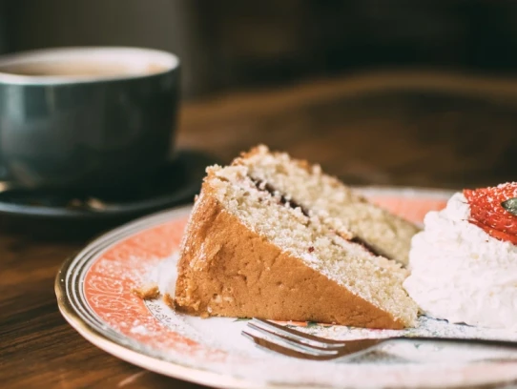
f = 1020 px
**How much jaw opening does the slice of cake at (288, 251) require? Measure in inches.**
2.5 inches

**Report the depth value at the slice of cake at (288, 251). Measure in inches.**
Somewhere near 16.2 inches.

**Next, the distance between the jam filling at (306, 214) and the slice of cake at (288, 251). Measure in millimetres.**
Just about 68 millimetres.

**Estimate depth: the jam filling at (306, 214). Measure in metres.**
The depth is 0.478 metres.

